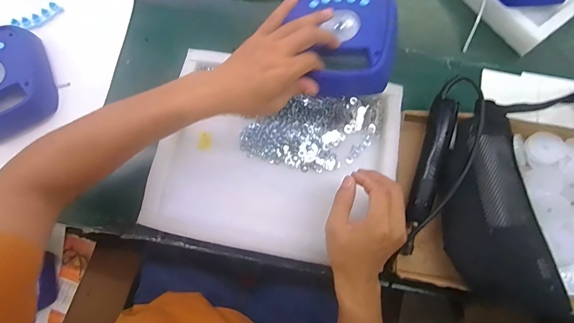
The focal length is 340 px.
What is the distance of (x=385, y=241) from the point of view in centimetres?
40.6

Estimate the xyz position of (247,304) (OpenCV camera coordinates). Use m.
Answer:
(-0.078, 0.273, 0.659)

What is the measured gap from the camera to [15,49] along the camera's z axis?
525 millimetres

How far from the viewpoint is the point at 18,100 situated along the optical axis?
1.664 ft

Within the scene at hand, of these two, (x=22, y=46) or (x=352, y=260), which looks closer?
(x=352, y=260)

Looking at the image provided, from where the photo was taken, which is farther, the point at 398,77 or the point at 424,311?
the point at 424,311

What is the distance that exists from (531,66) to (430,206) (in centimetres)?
33.7

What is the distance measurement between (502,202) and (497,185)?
0.027 m

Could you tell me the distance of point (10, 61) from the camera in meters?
0.522

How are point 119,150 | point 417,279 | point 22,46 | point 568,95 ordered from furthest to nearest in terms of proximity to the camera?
point 568,95 → point 22,46 → point 417,279 → point 119,150

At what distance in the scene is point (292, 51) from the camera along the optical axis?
15.97 inches

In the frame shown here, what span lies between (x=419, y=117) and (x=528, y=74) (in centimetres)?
22.5

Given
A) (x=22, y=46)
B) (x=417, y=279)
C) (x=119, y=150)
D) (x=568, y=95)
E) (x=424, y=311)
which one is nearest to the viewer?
(x=119, y=150)

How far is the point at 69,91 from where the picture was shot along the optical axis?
21.76 inches

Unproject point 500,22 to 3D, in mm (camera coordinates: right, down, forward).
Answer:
(373, -245, 607)

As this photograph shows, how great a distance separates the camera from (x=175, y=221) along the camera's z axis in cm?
49.6

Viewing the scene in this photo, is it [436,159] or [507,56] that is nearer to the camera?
[436,159]

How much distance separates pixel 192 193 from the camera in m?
0.509

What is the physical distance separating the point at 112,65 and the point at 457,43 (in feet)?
2.025

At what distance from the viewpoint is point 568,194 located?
0.534m

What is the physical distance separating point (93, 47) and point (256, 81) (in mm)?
372

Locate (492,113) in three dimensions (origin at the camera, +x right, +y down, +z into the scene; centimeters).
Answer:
(31.7, -7.6, 54.1)

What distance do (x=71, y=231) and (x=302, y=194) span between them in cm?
68.7
